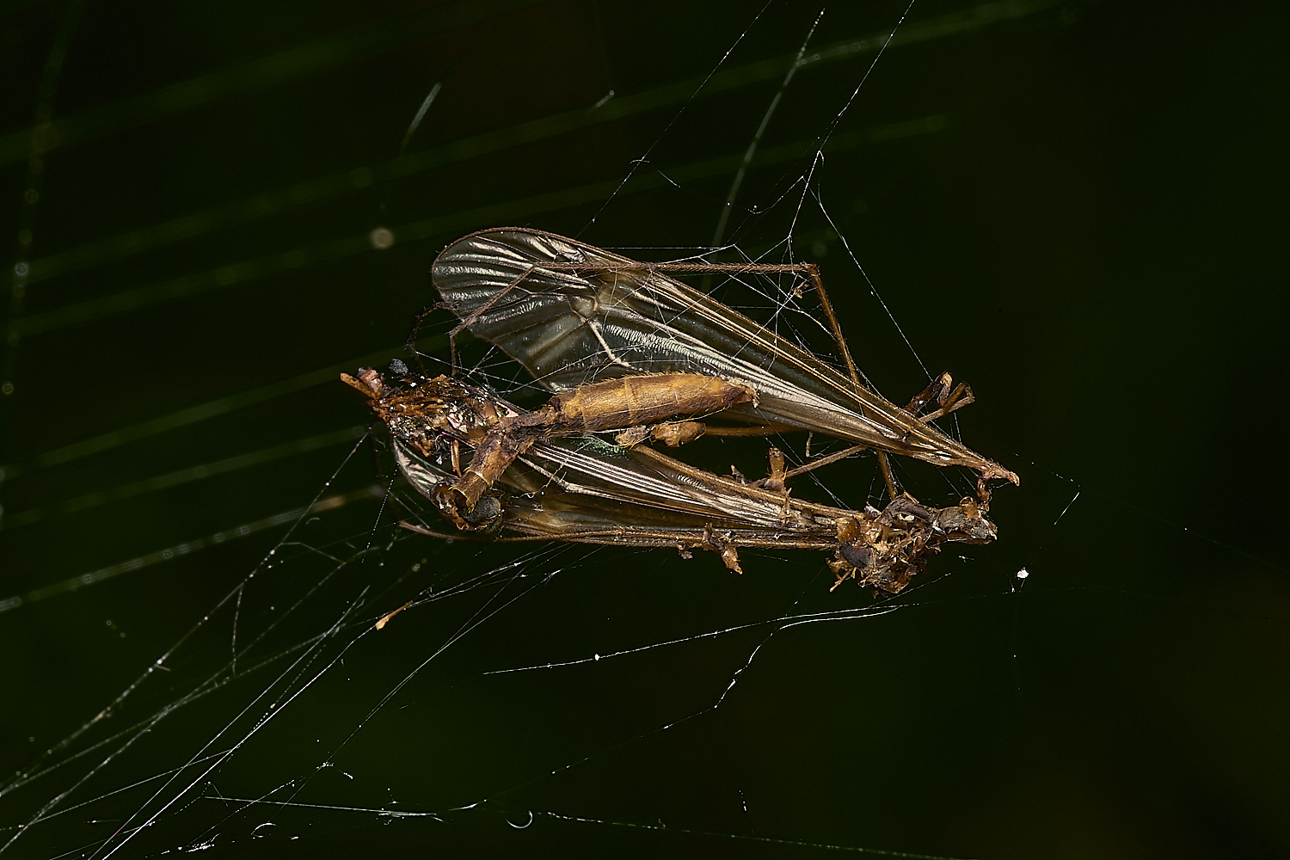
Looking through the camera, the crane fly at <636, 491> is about 0.027 m away.
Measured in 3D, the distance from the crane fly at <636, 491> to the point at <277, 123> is 0.016 m.
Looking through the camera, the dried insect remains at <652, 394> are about 0.026 m away.
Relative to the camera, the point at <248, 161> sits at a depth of 0.029 m.
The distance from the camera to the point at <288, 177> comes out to 0.029 m.
